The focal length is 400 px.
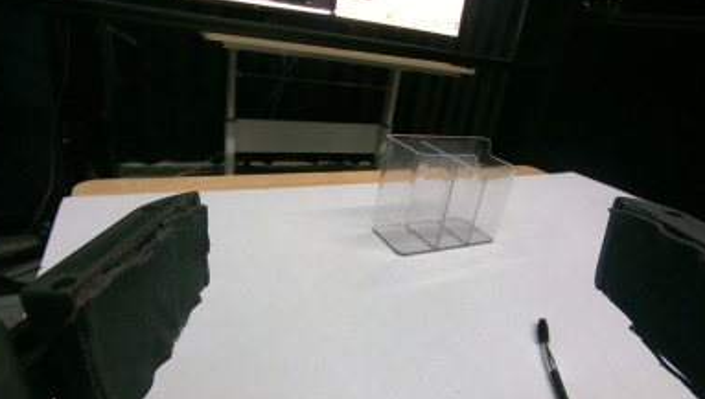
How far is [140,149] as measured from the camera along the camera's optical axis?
78.93 inches

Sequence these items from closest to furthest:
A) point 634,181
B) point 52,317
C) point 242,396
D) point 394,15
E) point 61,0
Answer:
1. point 52,317
2. point 242,396
3. point 61,0
4. point 634,181
5. point 394,15

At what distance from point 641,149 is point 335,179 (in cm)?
116.0

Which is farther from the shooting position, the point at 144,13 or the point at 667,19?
the point at 667,19

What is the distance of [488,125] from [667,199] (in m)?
1.67

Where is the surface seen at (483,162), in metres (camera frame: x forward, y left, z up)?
(0.432, -0.143, 0.040)

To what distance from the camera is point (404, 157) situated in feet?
1.19

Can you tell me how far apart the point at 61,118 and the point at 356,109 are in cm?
137.9

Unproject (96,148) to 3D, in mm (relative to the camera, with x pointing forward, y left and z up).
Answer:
(1438, 908, 184)

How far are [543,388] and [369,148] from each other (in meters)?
1.81

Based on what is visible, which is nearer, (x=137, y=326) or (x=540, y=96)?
(x=137, y=326)

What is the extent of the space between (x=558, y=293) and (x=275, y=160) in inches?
83.20

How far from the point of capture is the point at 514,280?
1.204 feet

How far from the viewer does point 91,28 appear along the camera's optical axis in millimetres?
1273

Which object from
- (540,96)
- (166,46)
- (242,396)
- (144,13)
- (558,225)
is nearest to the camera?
(242,396)

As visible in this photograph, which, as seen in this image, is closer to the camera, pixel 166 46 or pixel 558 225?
pixel 558 225

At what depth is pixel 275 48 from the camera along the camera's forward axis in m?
1.22

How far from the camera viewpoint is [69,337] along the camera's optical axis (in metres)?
0.06

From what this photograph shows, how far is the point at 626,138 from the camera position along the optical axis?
4.224 ft

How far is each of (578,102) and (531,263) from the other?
1.30 meters

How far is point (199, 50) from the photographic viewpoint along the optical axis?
1.91 m

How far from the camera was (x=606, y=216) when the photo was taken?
563 millimetres

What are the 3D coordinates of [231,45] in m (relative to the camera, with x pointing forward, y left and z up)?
(1.204, 0.364, 0.465)
